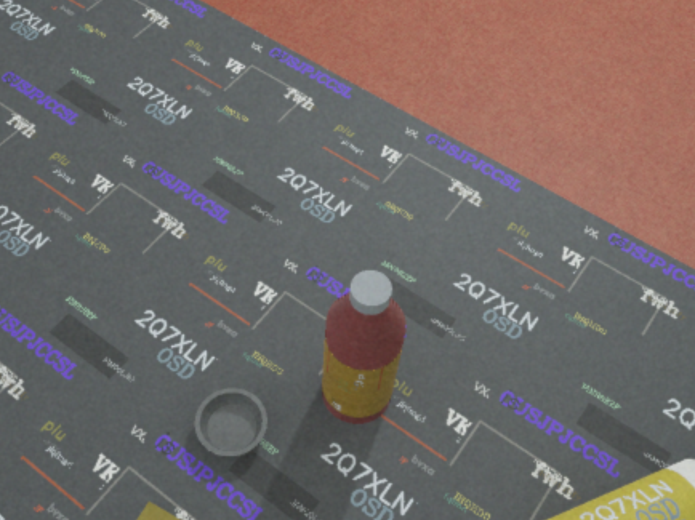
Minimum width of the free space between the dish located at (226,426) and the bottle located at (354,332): 5.3 centimetres
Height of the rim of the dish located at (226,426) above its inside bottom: 1.3 centimetres
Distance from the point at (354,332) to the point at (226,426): 17.5 centimetres
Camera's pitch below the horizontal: 57 deg
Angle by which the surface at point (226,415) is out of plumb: 89 deg
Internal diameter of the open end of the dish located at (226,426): 5.3 centimetres
